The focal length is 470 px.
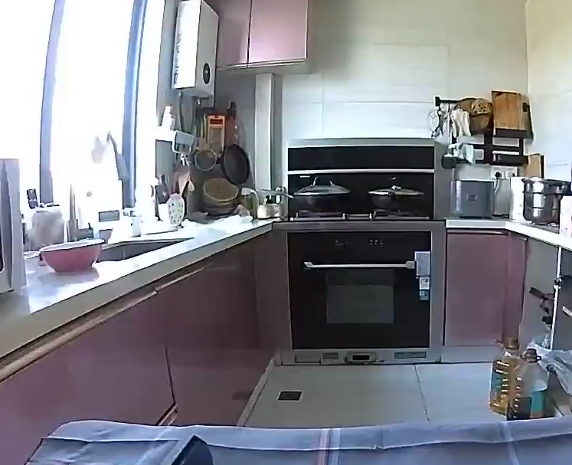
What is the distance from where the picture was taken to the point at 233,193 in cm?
283.6

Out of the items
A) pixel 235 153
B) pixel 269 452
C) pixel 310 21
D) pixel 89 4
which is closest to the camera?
pixel 269 452

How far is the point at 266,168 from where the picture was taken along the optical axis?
292.8cm

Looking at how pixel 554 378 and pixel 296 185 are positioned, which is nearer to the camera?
pixel 554 378

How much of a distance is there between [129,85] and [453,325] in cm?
212.6

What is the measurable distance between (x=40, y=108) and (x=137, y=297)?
1024 millimetres

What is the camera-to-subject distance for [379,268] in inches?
93.60

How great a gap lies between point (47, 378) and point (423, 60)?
2771 millimetres

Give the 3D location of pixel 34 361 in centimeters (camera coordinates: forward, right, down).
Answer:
(62.3, -39.1, 17.2)

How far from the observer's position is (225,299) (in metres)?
1.72

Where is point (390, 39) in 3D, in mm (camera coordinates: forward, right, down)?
(2793, 597, -1249)

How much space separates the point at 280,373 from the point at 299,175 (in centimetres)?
115.4

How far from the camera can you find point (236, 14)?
266.7 cm

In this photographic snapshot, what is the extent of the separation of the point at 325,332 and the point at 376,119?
133.8 centimetres

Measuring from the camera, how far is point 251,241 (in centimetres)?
225.9

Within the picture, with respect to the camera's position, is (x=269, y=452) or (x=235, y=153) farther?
(x=235, y=153)

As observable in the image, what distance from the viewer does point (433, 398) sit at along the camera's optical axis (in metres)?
1.97

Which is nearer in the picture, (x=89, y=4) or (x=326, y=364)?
(x=89, y=4)

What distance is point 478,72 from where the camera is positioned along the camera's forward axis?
271.3 centimetres

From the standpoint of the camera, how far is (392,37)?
2.79 metres

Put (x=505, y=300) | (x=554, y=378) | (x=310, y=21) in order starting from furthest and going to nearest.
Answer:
1. (x=310, y=21)
2. (x=505, y=300)
3. (x=554, y=378)

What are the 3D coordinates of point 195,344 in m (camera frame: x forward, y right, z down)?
(1.361, -0.277, 0.319)

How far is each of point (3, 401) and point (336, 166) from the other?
95.10 inches
